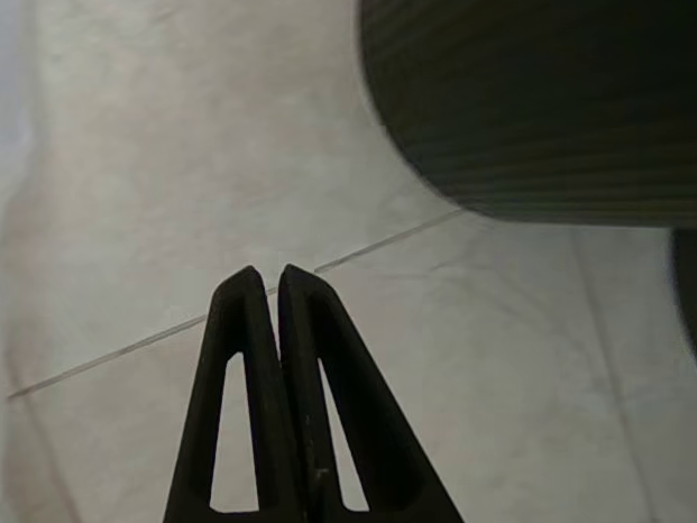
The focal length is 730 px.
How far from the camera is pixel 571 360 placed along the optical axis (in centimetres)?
47.5

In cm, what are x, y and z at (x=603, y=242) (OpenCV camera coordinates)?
(14.9, -1.0, 48.1)

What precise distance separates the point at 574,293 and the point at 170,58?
0.28 meters

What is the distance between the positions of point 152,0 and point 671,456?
0.42 meters

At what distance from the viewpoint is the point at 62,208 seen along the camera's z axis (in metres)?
0.35

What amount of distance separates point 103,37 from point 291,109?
10.3 centimetres

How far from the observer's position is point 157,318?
1.208ft

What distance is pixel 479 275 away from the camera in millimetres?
447

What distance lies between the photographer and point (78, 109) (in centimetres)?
35.2

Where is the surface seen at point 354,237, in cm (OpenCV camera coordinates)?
(0.1, -1.3, 41.3)

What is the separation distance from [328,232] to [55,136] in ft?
0.50

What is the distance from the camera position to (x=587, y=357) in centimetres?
48.0

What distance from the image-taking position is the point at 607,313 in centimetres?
48.4

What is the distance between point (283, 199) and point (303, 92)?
5.7cm

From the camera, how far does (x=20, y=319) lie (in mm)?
339

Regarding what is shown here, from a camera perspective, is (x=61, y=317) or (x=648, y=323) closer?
(x=61, y=317)

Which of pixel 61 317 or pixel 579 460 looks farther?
pixel 579 460

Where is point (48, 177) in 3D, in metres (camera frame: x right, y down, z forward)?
(-0.147, -0.042, 0.346)

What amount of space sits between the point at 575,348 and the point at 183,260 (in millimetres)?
248

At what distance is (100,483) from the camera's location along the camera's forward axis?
35.9cm
